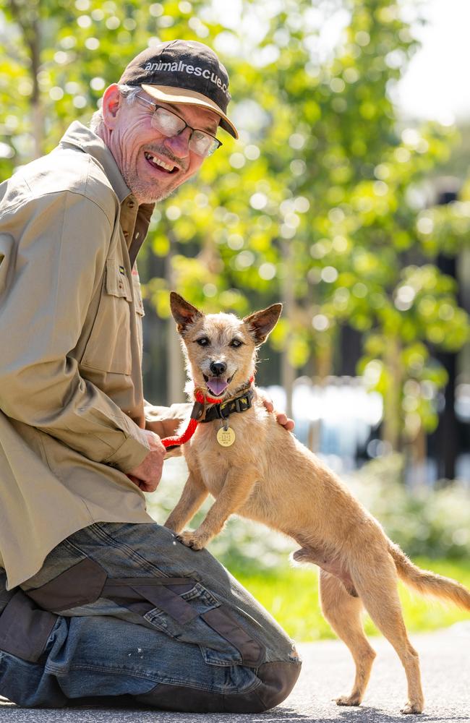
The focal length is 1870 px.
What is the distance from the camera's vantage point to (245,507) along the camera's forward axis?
8.18 m

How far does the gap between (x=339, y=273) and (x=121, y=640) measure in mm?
13855

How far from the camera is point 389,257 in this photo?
2164 cm

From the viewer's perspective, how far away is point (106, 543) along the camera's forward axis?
6.81 metres

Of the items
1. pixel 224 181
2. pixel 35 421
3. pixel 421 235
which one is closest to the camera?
pixel 35 421

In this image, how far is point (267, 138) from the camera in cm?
2080

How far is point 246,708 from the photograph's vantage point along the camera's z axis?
702 centimetres

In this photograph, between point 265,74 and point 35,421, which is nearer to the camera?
point 35,421

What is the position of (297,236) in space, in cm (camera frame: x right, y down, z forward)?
(68, -136, 2045)

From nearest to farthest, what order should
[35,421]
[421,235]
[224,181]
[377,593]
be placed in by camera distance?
1. [35,421]
2. [377,593]
3. [224,181]
4. [421,235]

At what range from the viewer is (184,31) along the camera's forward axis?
45.8 ft

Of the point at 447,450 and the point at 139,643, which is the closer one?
the point at 139,643

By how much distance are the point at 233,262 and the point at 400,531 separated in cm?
328

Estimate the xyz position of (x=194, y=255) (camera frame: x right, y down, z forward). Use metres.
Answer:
(-0.60, -1.55, 27.37)

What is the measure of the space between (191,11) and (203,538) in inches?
301

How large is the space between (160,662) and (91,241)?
5.08 feet

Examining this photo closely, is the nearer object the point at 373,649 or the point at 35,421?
the point at 35,421

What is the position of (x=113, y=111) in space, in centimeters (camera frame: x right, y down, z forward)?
(-49, -101, 755)

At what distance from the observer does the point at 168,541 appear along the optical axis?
7.04m

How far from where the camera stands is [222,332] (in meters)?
8.89

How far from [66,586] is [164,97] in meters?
1.88

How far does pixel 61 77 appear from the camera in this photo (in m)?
15.1

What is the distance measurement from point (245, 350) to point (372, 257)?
1184cm
